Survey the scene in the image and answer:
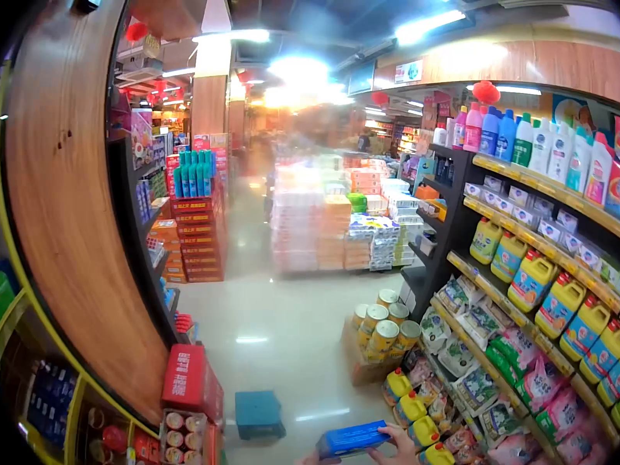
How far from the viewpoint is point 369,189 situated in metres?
2.83

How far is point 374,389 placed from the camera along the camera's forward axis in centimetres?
132.2

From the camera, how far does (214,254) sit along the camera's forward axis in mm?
2223

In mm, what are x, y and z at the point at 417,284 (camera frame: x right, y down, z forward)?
(644, 316, 1303)

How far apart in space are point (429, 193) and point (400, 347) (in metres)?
4.38

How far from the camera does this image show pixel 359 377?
4.574 feet

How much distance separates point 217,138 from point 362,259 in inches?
111.70

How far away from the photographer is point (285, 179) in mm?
2285

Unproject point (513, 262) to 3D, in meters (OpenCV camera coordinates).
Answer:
(0.892, 0.133, 0.762)

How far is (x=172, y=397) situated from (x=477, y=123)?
1.92 m

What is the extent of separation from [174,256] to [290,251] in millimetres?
1288

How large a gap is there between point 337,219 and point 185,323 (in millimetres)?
1617

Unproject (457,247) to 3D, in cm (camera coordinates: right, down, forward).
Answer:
(75.9, 7.8, 106.0)

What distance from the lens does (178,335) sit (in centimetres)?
111.8

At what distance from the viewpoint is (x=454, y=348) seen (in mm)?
1022

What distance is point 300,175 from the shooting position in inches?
91.70

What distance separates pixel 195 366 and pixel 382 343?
1107mm

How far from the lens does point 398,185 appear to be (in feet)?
9.09
